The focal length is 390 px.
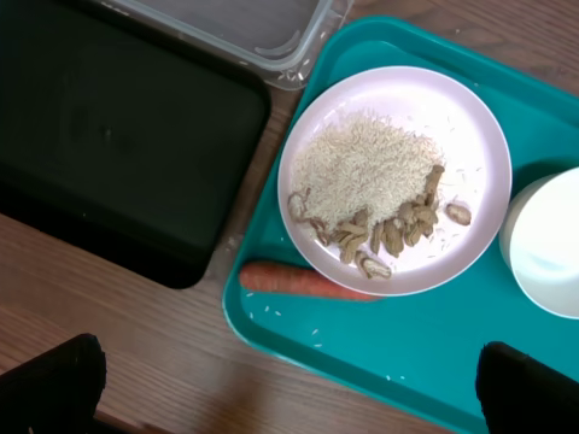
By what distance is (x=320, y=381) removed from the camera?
37.9 centimetres

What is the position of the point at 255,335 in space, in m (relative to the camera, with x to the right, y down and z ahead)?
(-0.032, 0.110, 0.362)

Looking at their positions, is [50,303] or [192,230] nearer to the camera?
[192,230]

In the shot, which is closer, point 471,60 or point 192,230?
point 471,60

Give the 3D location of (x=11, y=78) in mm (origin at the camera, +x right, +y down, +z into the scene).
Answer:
(-243, -121, 341)

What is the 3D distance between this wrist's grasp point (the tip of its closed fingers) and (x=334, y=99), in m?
0.255

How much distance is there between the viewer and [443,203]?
0.330 m

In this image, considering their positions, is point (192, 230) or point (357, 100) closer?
point (357, 100)

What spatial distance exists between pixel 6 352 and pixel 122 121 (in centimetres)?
26.9

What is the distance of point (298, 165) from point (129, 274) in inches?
7.51

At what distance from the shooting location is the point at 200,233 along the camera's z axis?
357 millimetres

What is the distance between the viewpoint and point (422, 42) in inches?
11.93

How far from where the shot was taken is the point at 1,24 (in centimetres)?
33.3

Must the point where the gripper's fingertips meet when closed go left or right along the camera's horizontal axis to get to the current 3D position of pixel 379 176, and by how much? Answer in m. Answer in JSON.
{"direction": "right", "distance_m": 0.075}

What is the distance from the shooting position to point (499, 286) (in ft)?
1.135

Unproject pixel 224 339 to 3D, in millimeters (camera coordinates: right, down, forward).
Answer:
(-62, 118, 377)

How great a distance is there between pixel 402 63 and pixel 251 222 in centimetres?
18.0

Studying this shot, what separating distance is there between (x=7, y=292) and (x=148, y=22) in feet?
0.955

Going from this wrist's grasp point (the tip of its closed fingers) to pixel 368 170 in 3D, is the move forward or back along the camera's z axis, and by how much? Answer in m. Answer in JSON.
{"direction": "forward", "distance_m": 0.231}

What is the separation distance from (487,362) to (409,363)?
302mm

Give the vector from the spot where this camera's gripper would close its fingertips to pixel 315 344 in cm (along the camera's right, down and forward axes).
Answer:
(2.5, 8.6, 27.4)

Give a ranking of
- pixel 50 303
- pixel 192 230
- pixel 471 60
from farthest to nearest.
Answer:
pixel 50 303 → pixel 192 230 → pixel 471 60

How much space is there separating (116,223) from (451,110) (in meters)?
0.306

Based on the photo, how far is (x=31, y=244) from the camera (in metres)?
0.372

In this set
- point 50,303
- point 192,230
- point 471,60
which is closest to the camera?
point 471,60

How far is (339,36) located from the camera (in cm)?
30.1

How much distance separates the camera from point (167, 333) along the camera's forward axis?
14.97 inches
